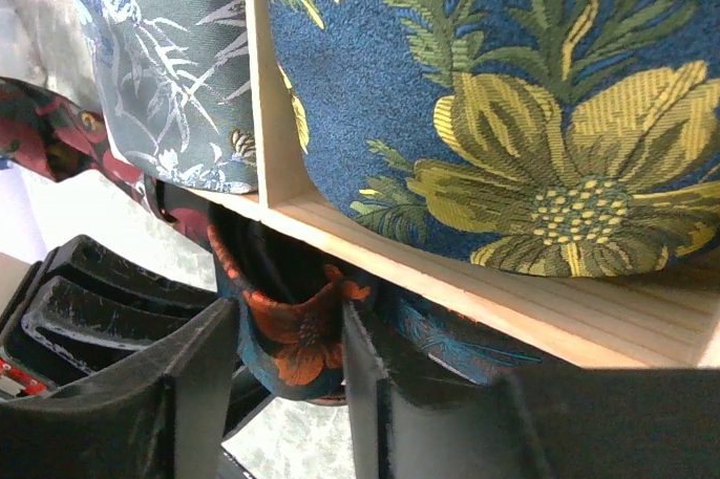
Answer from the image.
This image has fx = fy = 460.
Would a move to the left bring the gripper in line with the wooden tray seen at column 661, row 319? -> Nope
